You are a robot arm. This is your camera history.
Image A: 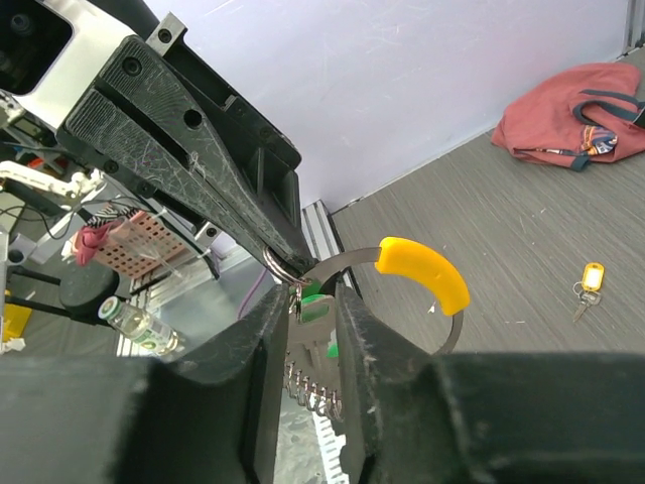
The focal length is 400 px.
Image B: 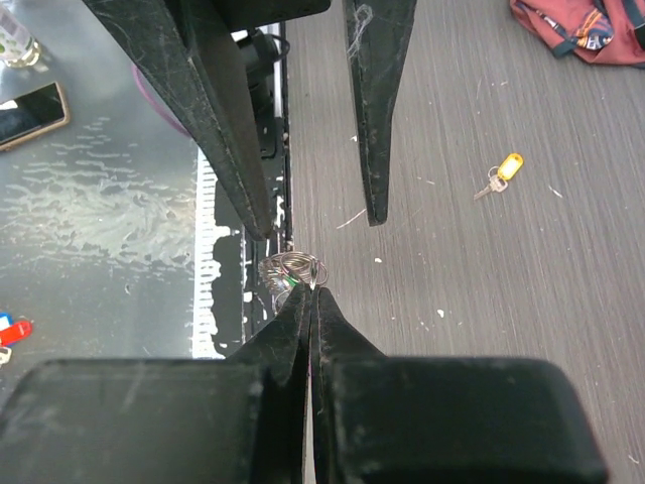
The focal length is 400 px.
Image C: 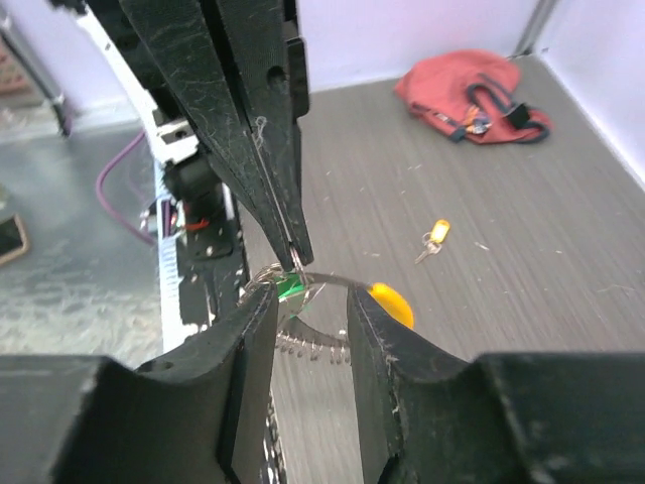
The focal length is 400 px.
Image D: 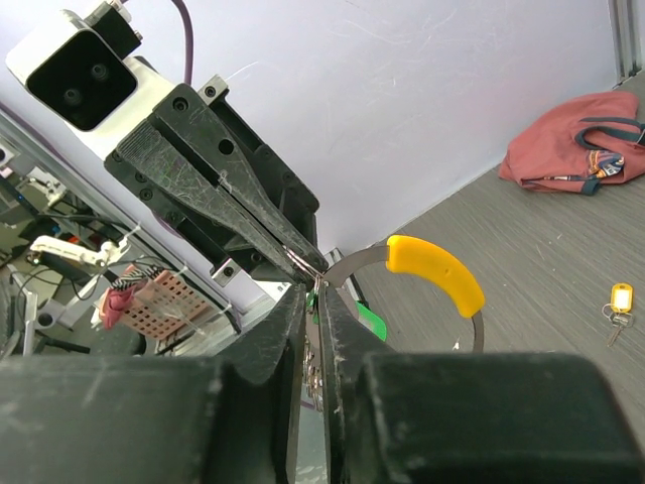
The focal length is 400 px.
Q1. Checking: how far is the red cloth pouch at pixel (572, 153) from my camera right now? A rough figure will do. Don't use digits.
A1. Six hundred eighty millimetres

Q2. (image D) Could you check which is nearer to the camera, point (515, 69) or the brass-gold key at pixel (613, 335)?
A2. The brass-gold key at pixel (613, 335)

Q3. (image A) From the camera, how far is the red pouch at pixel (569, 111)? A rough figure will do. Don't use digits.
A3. Six hundred eighty-five millimetres

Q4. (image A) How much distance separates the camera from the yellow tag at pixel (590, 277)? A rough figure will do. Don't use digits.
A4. Five hundred thirty-nine millimetres

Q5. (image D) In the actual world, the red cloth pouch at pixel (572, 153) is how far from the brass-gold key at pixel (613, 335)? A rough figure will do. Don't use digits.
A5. Three hundred thirty-seven millimetres

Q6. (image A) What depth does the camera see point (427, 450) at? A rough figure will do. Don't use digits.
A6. Thirty-nine millimetres

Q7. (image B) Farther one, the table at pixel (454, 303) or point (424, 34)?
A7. Point (424, 34)

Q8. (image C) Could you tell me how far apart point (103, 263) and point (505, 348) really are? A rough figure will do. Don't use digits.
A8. Six hundred twenty-two millimetres

